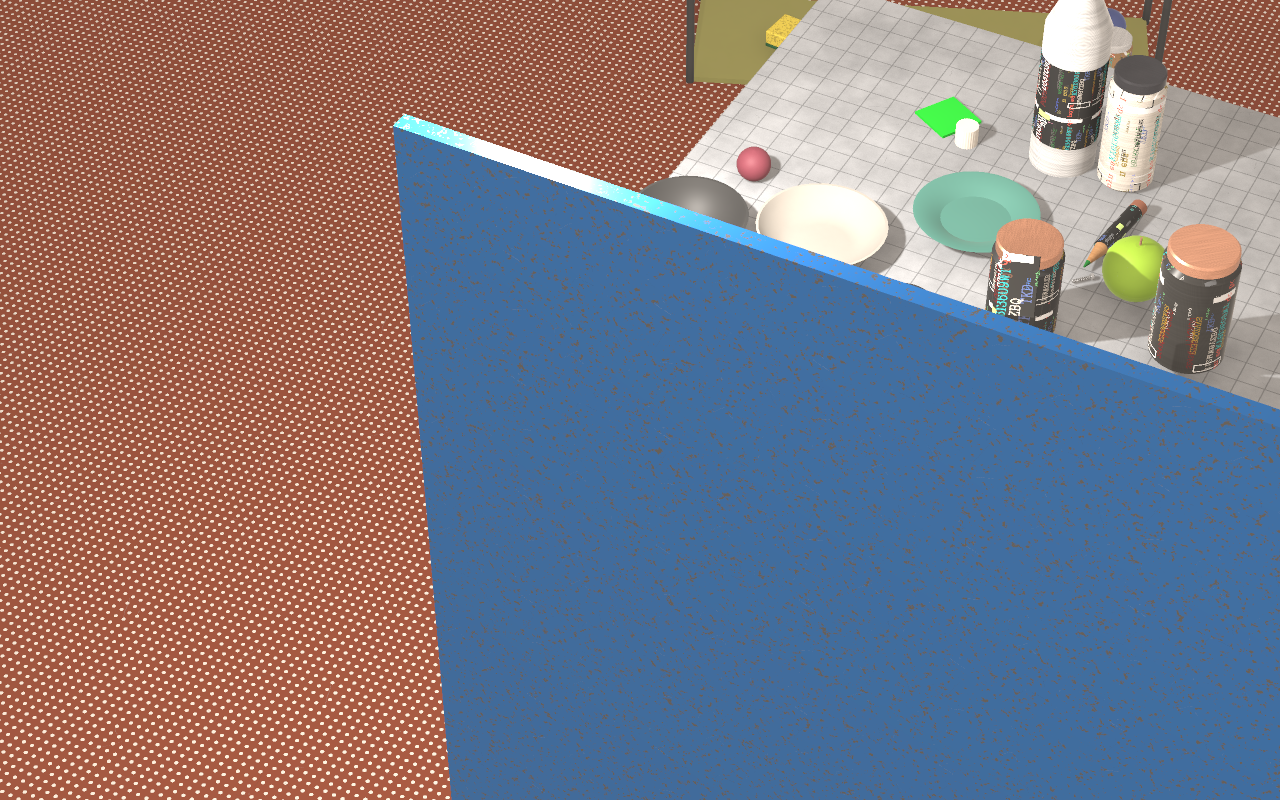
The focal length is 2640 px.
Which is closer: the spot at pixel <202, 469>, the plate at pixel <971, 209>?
plate at pixel <971, 209>

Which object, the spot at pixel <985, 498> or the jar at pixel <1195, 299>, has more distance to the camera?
jar at pixel <1195, 299>

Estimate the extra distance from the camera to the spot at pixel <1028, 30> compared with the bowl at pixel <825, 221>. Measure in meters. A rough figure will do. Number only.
1.8

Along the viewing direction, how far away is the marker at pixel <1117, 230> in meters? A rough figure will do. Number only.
2.9

